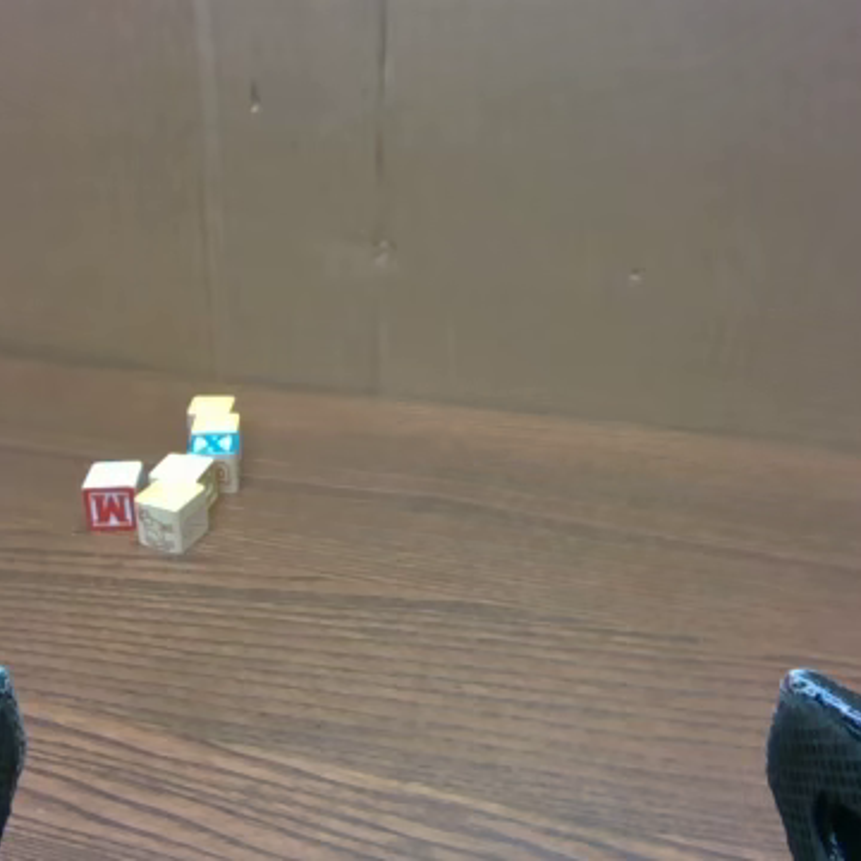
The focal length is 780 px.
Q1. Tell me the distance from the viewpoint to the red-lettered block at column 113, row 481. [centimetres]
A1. Approx. 45.4 centimetres.

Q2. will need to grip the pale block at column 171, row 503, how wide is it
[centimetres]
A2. Approx. 3.7 centimetres.

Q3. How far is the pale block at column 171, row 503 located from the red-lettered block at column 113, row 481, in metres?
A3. Approx. 0.046 metres.

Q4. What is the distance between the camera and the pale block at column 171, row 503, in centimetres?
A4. Approx. 43.4 centimetres.

